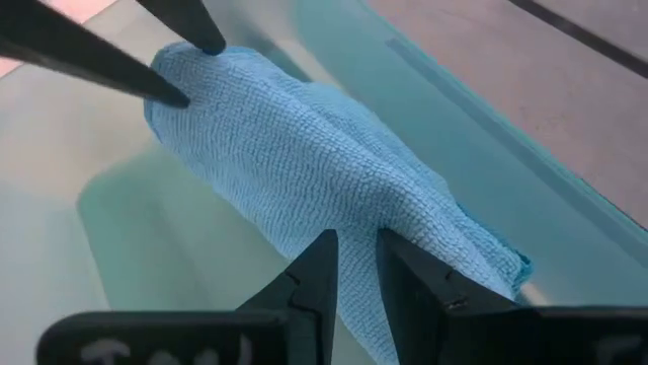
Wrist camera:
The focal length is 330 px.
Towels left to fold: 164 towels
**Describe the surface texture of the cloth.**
Ribbed, fuzzy terry-like weave

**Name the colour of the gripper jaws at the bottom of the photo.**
Black

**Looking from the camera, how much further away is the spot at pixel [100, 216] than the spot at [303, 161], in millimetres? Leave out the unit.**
67

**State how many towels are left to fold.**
164 towels

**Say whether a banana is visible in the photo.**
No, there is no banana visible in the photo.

